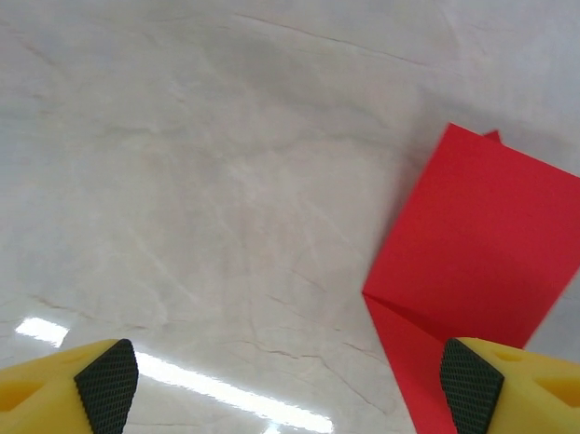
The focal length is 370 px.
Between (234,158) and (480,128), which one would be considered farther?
(480,128)

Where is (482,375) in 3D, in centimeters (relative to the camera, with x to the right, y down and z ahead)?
(4.0, 3.3, 7.6)

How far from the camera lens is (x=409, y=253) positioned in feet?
0.643

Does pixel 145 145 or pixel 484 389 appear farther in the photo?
pixel 145 145

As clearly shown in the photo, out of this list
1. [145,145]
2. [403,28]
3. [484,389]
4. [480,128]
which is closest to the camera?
[484,389]

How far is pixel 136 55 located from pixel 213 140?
47 millimetres

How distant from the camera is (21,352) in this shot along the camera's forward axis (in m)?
0.158

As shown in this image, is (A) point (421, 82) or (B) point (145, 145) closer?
(B) point (145, 145)

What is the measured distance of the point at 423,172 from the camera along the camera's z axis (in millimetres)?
189

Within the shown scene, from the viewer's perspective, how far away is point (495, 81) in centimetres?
20.5

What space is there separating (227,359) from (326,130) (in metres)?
0.126

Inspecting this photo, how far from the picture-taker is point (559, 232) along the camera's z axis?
18.1cm

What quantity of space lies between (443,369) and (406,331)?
11.7 centimetres

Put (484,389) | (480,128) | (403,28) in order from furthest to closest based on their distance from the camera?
1. (480,128)
2. (403,28)
3. (484,389)

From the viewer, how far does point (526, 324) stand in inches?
7.61

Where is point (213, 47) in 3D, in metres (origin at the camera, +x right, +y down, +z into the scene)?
(-0.035, -0.076, 0.163)

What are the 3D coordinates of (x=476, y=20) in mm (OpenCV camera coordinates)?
(101, -106, 197)

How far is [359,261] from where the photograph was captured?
0.647 feet

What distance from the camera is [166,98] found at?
16.1cm

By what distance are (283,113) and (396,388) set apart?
170mm

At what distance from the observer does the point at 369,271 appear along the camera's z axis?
20.0cm

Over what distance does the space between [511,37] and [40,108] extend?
0.787 ft

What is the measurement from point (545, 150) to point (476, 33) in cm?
8.3
